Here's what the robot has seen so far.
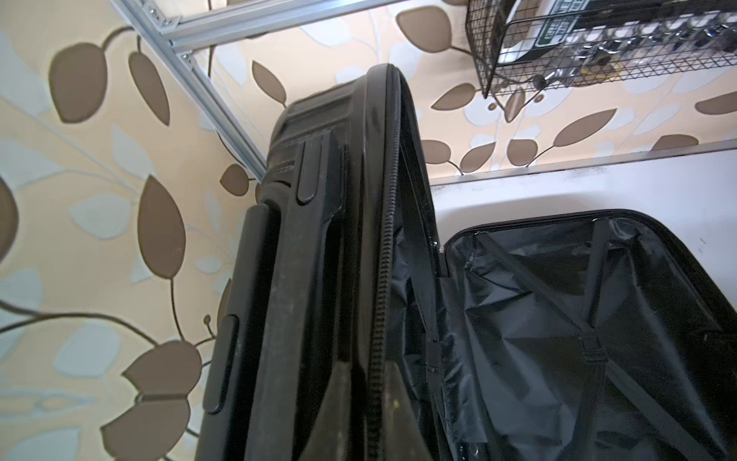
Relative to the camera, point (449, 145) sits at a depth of 61.3 cm.
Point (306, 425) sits 8.2 cm from the camera.
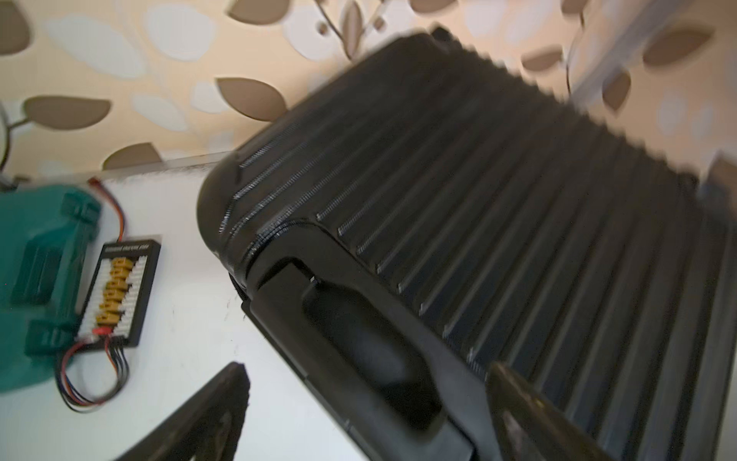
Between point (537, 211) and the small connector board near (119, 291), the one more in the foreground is point (537, 211).
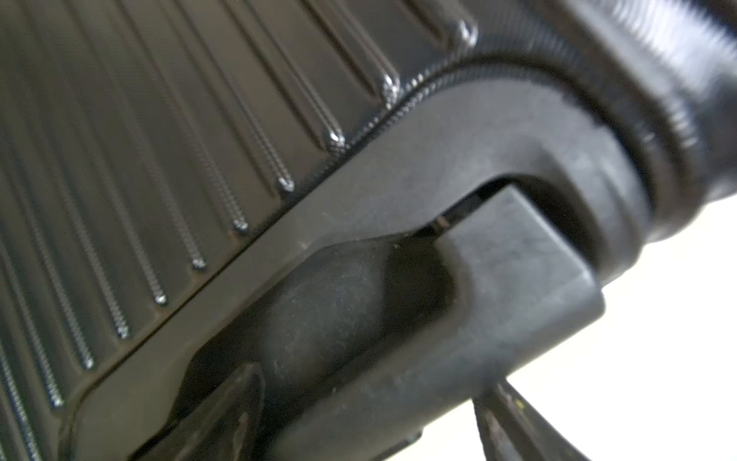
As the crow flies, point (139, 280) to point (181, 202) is 2.9 cm.
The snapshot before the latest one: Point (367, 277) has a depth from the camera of 17.7 cm.
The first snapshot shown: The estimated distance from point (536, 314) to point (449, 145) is 41.1 cm.
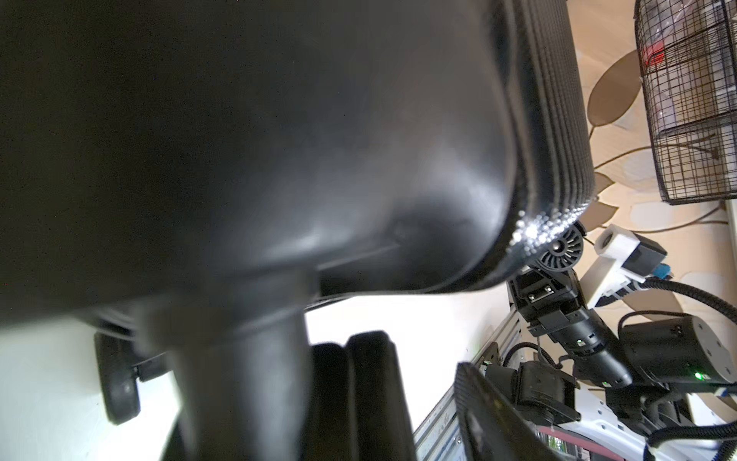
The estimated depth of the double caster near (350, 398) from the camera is 6.1 cm.
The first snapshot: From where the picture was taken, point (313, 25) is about 41.1 cm away.
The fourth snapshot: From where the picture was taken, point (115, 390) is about 15.5 cm away.
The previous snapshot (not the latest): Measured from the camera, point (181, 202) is 8.1 cm away.
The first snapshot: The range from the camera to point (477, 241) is 36.7 cm.
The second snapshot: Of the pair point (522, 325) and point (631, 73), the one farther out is point (631, 73).
